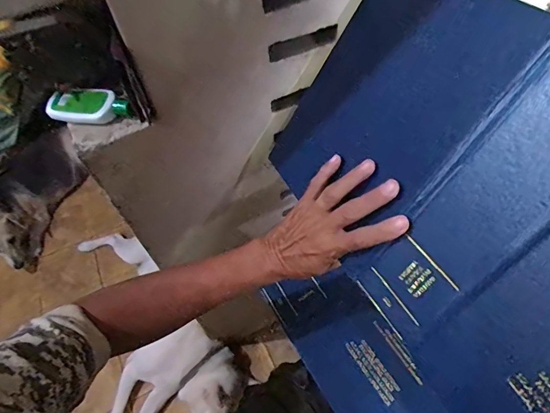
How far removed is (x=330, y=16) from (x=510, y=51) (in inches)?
8.56

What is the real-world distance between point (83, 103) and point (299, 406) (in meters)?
0.504

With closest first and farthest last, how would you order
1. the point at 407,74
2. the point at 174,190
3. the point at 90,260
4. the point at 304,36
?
1. the point at 407,74
2. the point at 304,36
3. the point at 174,190
4. the point at 90,260

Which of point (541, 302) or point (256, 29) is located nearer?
point (541, 302)

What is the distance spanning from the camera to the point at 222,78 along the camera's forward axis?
18.24 inches

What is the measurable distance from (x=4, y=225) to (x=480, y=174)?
4.826ft

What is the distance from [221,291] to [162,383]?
772 mm

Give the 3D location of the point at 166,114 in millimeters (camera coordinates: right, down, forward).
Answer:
(-129, -109, 466)

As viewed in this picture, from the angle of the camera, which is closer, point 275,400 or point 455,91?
point 455,91

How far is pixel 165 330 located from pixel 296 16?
388 mm

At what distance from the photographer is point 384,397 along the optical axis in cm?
52.1

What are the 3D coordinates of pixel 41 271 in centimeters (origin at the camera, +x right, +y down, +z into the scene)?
(-84.2, 23.5, 141.2)

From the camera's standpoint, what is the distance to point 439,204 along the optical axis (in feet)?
1.146

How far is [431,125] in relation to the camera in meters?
0.366

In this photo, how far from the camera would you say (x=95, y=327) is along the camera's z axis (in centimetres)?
39.6

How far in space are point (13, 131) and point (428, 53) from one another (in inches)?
65.88

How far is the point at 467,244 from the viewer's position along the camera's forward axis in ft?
1.084

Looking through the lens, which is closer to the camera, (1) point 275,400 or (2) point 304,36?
(2) point 304,36

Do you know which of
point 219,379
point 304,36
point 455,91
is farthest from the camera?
point 219,379

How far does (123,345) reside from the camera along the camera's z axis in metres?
0.434

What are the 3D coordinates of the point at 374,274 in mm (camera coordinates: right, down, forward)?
(102, 70, 400)

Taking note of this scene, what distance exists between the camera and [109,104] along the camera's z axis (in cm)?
45.8

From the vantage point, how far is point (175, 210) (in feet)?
1.968
